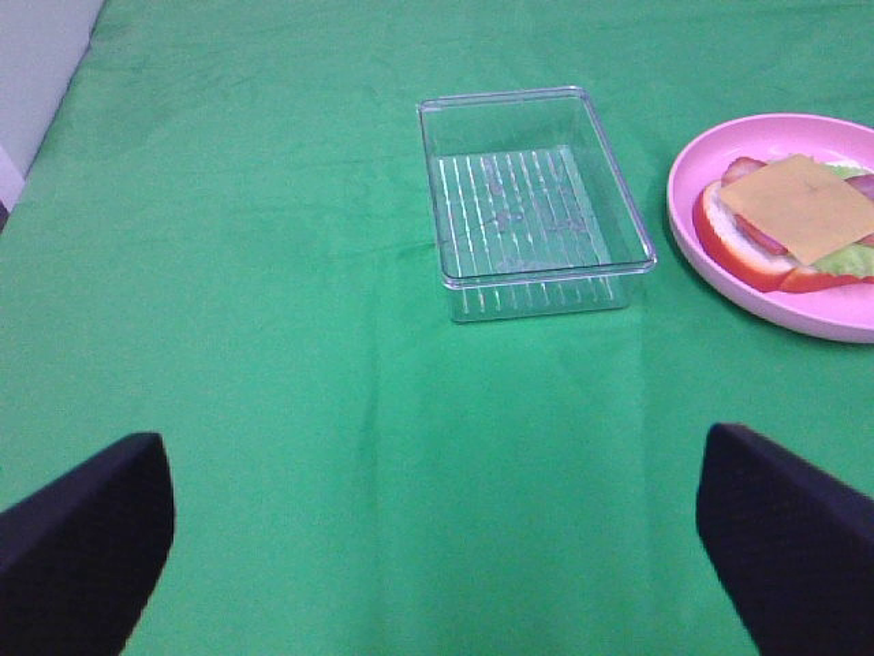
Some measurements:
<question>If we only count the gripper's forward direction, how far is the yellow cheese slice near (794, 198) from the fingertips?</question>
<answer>36 centimeters</answer>
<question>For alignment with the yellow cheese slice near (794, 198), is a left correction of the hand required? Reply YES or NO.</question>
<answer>NO</answer>
